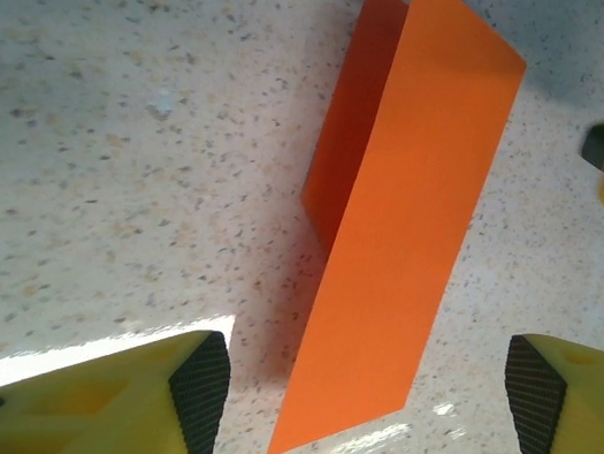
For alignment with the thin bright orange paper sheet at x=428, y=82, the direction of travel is right.
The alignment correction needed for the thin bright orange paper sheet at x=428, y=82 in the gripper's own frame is 2 cm right and 3 cm up.
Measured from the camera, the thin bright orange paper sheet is 18 cm away.
